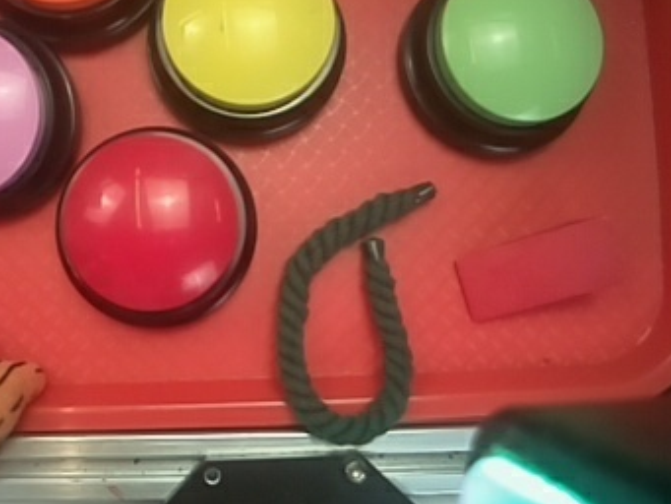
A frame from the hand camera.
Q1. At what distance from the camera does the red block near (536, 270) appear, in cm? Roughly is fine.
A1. 30 centimeters from the camera.

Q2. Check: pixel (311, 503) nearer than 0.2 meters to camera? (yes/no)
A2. no

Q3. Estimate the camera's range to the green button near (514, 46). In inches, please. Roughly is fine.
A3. The green button near (514, 46) sits about 11 inches away.

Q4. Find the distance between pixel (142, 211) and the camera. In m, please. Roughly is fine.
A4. Close to 0.25 meters.

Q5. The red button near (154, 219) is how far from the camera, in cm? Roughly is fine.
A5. Approximately 25 centimeters.

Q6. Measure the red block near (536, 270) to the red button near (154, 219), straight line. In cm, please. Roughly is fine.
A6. Somewhere around 17 centimeters.

